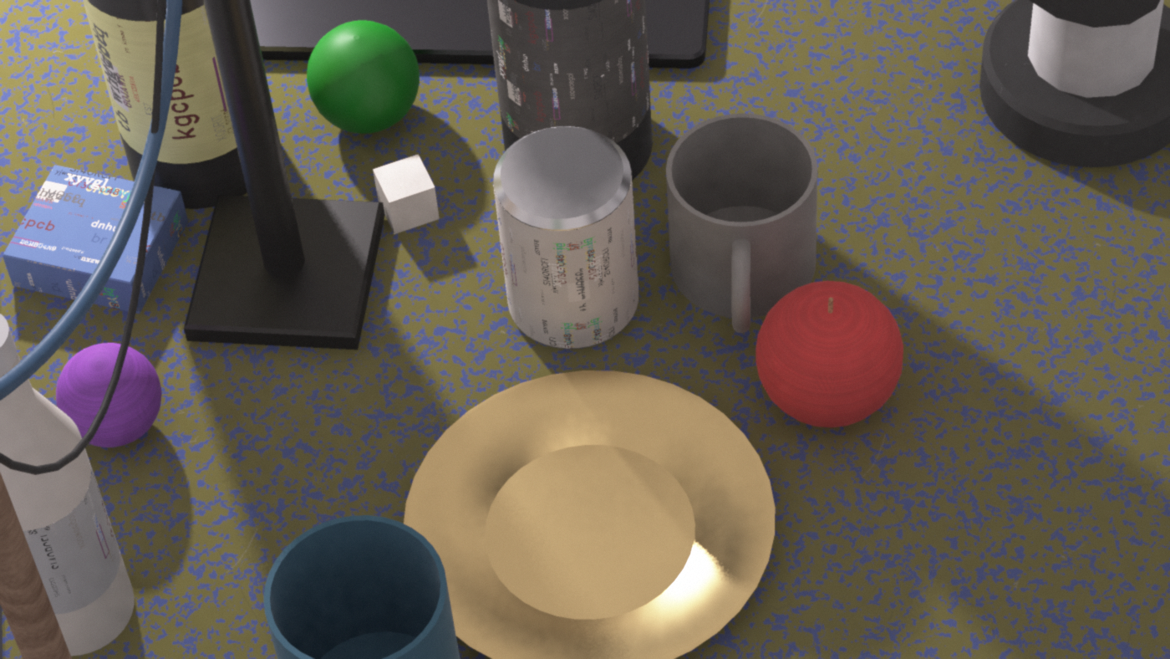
**Question:** If I'm looking through this camera, how far away is the plate located at (594, 518), in meters?
**Answer:** 1.43 meters

**Question:** Give the depth of the ball located at (363, 77) relative to the camera. (Unit: meters)
**Answer:** 1.57 meters

**Question:** depth from camera for the box located at (83, 233)
(Unit: meters)
**Answer:** 1.55 meters

**Question:** How far away from the viewer does the cube located at (406, 194) sit, in meters?
**Answer:** 1.55 meters

**Question:** How far from the camera would you say the spot at (372, 646) is, in meters?
**Answer:** 1.39 meters

**Question:** distance camera the spot at (804, 311)
(Unit: meters)
**Answer:** 1.43 meters

**Question:** So how far away from us is the spot at (974, 205) in this picture, in meters?
**Answer:** 1.56 meters

**Question:** Measure how far the box located at (83, 233) and the spot at (372, 646) are from each other. (Unit: meters)
**Answer:** 0.32 meters

